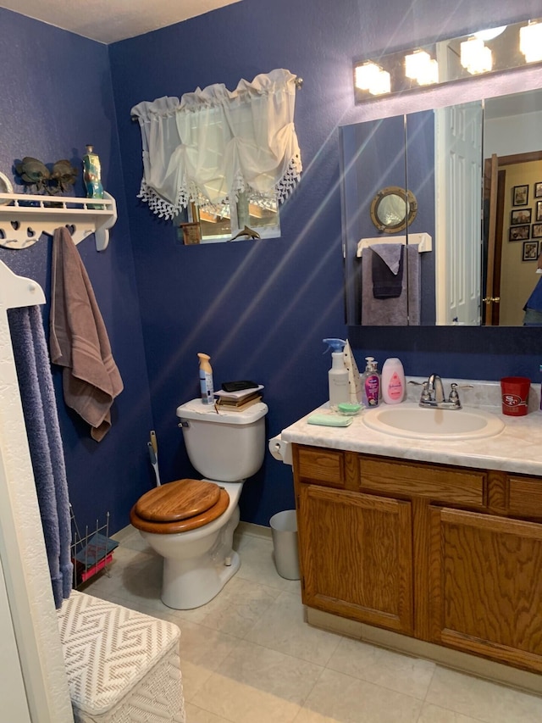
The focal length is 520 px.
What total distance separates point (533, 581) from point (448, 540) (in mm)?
257

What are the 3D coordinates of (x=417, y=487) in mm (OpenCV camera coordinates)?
(466, 403, 1654)

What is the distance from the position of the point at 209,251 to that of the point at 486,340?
132 cm

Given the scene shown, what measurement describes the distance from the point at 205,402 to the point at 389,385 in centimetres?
90

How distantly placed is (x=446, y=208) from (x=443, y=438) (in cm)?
85

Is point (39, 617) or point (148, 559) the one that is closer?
point (39, 617)

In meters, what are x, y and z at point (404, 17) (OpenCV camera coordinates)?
(0.48, -1.23, 1.86)

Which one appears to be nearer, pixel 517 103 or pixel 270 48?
pixel 517 103

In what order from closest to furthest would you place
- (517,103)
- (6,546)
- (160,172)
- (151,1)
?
(6,546) < (517,103) < (151,1) < (160,172)

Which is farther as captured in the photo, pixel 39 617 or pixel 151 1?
pixel 151 1

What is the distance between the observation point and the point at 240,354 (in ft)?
8.31

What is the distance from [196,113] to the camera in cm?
234

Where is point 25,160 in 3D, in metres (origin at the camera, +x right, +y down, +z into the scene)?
(-0.99, -0.81, 2.10)

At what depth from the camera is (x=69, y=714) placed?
1.14 m

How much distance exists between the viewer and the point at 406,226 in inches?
77.5

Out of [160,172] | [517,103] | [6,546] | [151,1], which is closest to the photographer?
[6,546]

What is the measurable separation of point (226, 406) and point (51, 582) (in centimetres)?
135

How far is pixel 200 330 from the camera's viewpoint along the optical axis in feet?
8.60

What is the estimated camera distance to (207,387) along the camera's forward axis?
8.13 ft

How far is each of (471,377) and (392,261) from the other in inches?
21.2

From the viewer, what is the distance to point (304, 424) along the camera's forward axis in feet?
6.25

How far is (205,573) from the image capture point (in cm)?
223

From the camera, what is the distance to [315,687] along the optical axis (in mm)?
1752
